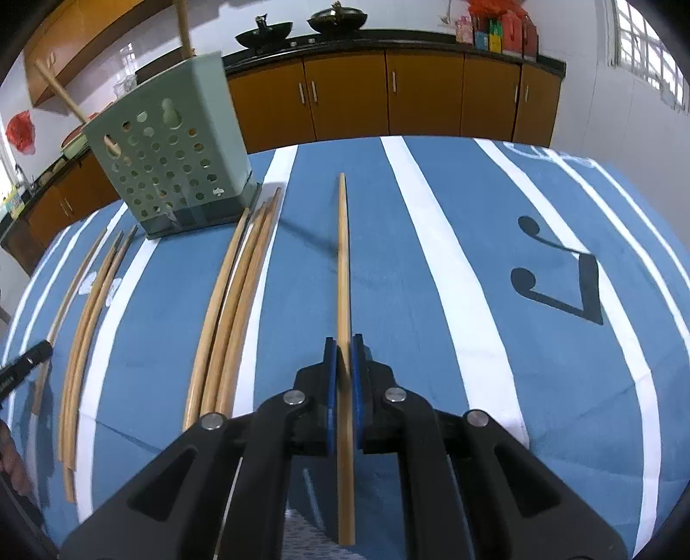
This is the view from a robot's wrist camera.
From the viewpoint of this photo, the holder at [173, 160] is 161 millimetres away.
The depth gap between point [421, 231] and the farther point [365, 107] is 922 millimetres.
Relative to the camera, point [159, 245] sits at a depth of 213 millimetres.
